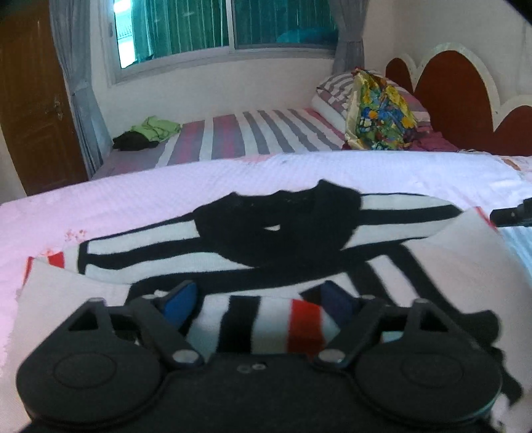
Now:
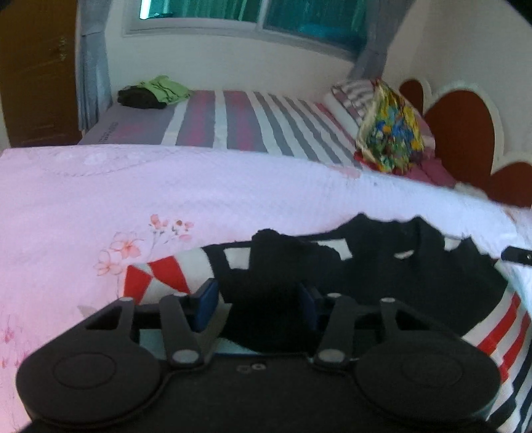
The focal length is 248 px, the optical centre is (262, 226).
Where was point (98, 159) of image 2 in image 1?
[56, 197]
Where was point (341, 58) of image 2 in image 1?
[320, 57]
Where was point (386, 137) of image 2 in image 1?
[375, 122]
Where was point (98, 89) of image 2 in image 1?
[98, 139]
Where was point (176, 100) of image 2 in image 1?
[167, 136]
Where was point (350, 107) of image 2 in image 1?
[334, 103]
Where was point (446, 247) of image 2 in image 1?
[363, 205]
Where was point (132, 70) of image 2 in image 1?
[126, 117]
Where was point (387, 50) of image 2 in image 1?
[362, 36]
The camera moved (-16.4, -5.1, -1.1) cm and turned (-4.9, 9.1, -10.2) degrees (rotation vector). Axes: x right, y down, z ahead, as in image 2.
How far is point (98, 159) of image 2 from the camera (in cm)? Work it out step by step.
Match in image 1: (56, 197)
Lens distortion: too large to triangulate
Depth ≈ 24.6 cm
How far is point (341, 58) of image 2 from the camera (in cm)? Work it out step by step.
Match in image 1: (320, 57)
Lens distortion: too large to triangulate
Depth ≈ 139.8 cm
